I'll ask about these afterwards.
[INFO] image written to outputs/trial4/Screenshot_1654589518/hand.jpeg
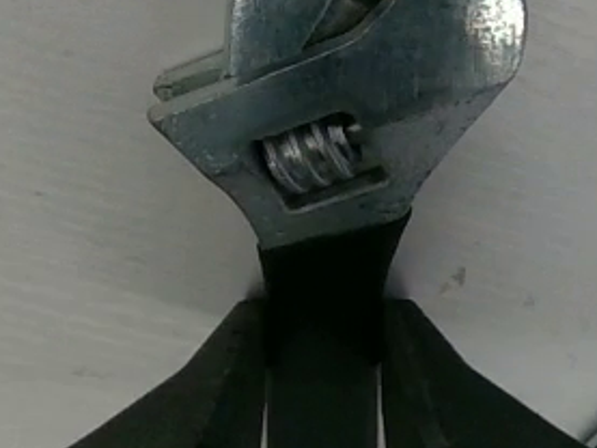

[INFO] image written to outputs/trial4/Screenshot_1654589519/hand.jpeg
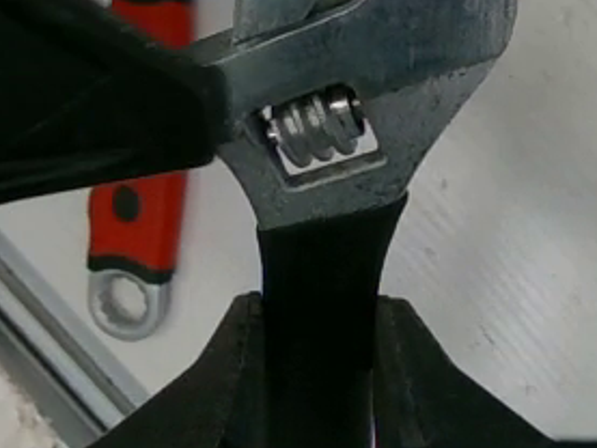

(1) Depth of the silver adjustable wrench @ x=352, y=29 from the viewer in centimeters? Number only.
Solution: 11.1
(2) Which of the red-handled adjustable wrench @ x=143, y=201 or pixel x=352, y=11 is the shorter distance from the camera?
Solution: pixel x=352, y=11
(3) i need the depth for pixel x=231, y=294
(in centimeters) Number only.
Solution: 31.6
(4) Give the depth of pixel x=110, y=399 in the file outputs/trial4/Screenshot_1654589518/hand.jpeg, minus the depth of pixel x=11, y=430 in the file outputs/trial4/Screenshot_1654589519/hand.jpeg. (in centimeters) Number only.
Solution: -18.7
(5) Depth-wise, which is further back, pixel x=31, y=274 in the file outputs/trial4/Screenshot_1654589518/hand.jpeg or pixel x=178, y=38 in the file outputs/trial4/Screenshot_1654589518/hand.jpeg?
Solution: pixel x=31, y=274 in the file outputs/trial4/Screenshot_1654589518/hand.jpeg
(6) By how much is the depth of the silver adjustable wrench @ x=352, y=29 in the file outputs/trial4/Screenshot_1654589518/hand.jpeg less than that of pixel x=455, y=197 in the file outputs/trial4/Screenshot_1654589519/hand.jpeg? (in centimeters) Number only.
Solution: 17.3
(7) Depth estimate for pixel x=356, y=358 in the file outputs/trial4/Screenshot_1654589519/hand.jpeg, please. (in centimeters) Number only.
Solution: 13.9
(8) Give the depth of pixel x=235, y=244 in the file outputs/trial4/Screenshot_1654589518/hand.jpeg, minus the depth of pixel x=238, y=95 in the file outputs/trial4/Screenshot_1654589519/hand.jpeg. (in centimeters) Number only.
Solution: 2.5
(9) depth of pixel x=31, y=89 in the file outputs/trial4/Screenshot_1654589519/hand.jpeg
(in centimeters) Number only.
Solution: 10.4
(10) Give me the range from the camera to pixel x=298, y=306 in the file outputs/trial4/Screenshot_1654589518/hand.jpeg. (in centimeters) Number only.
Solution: 14.0
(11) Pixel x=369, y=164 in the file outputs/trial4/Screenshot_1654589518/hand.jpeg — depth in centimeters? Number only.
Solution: 12.0
